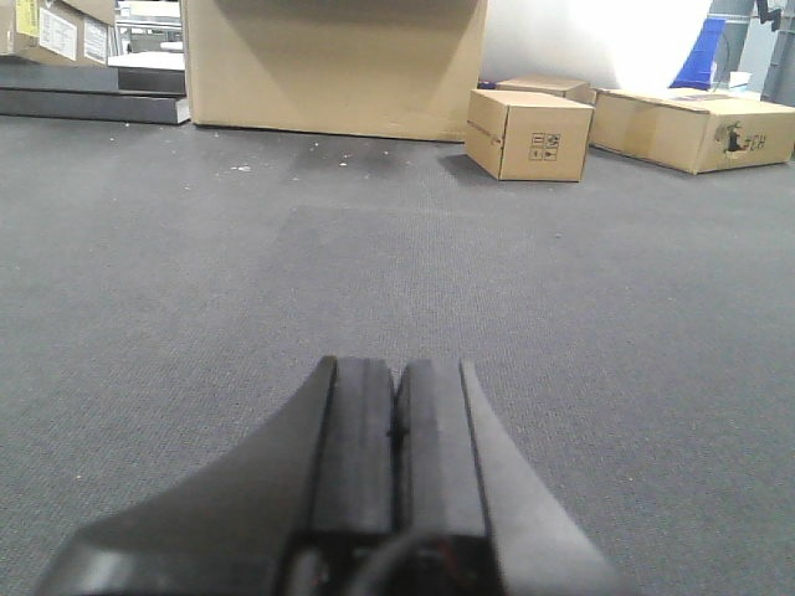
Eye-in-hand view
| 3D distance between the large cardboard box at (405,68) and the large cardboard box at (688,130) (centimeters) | 41.5 |
